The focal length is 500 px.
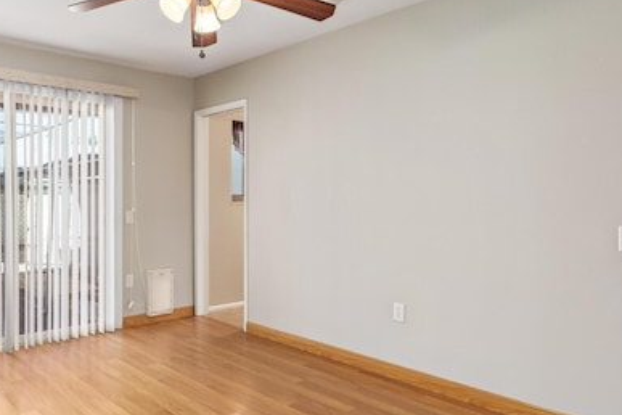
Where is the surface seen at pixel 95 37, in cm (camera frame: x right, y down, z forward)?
(-172, -136, 378)

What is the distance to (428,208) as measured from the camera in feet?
11.4

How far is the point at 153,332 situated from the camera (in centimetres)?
455

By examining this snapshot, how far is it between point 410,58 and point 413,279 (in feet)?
4.88

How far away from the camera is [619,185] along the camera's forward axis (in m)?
2.74

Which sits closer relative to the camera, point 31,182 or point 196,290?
point 31,182

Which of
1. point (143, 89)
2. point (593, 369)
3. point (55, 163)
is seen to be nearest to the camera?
point (593, 369)

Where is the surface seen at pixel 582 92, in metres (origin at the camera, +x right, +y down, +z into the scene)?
(1.38, -0.60, 2.84)

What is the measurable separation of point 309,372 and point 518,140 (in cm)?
205

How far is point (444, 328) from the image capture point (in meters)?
3.40

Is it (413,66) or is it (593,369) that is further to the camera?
(413,66)

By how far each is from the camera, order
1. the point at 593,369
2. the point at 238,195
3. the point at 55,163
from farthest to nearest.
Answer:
the point at 238,195
the point at 55,163
the point at 593,369

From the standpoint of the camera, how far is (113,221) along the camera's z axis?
4517mm

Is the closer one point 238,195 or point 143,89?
point 143,89

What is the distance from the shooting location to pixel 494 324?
10.4 ft

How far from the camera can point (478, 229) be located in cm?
324

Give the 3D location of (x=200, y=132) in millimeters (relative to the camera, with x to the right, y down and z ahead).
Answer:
(-1180, -791, 5183)

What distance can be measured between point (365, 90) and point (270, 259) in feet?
5.53

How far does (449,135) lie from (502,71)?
1.56 ft

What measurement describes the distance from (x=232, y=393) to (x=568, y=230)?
215 centimetres

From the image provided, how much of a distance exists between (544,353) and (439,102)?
159cm

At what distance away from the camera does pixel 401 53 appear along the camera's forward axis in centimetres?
357

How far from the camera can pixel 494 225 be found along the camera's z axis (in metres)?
3.17
